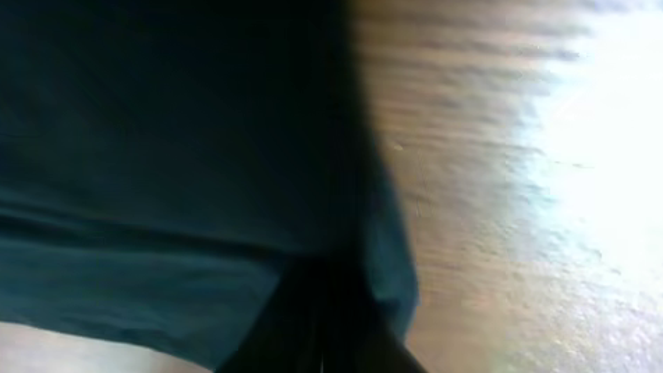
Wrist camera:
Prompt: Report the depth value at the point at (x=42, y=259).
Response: 136 mm

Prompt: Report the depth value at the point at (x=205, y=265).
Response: 117 mm

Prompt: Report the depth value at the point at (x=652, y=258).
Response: 78 mm

